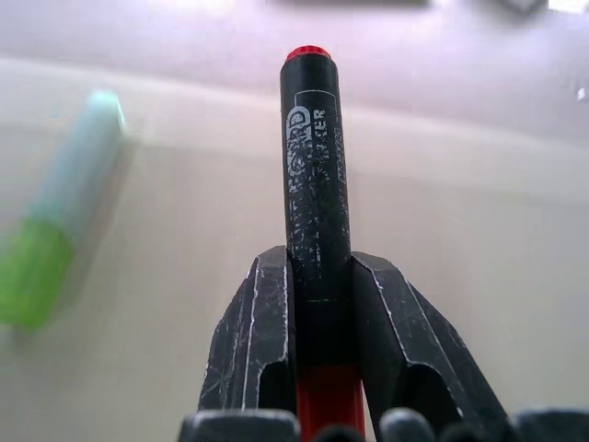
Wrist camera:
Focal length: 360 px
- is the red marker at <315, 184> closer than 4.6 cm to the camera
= nope
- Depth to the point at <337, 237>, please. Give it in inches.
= 3.4
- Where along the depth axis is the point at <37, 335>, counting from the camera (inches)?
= 4.6
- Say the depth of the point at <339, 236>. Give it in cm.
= 8.8
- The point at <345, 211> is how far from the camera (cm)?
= 9.1
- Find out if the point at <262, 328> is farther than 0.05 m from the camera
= yep
